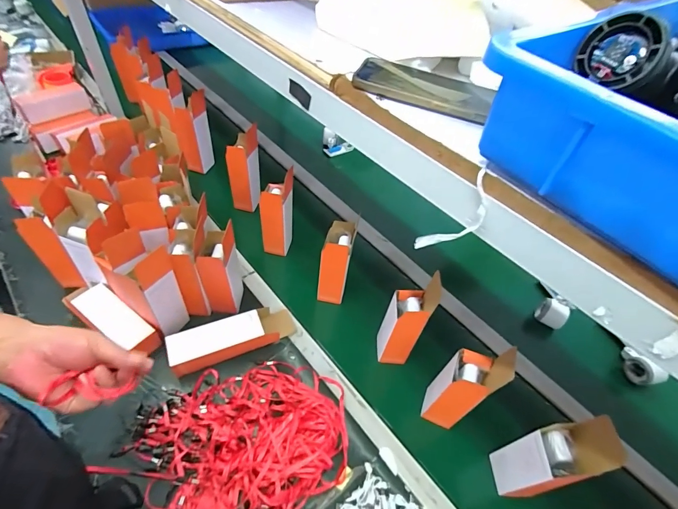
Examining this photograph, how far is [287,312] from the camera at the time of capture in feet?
2.588

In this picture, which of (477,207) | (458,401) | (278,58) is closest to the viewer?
(477,207)

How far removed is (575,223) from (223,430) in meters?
0.579

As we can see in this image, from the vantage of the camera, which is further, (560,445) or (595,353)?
(595,353)

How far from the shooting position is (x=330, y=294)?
2.587 feet

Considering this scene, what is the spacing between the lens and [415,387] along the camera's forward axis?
792 millimetres

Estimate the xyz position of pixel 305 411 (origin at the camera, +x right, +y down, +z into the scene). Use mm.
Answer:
(-59, 277, 630)

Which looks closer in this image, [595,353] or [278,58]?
[278,58]

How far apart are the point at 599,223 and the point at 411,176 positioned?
0.157m

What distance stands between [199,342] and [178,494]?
0.784 ft

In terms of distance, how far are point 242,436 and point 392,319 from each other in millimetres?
325

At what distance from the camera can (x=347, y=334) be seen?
0.902 m

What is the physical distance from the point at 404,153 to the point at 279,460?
0.517 m

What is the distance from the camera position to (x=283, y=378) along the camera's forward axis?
689 mm

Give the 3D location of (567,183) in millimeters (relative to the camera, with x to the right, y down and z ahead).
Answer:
(146, -45, 228)

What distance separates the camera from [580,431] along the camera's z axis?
19.64 inches

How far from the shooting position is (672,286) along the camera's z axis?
8.31 inches

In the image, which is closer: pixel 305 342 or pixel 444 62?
pixel 444 62

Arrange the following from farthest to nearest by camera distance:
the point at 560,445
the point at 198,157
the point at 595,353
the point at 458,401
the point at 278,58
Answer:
the point at 198,157
the point at 595,353
the point at 458,401
the point at 560,445
the point at 278,58

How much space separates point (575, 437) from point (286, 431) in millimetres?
434

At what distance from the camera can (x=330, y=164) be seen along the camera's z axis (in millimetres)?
1223

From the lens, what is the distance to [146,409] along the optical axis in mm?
632

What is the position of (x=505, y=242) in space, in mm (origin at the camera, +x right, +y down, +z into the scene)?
(134, -9, 287)
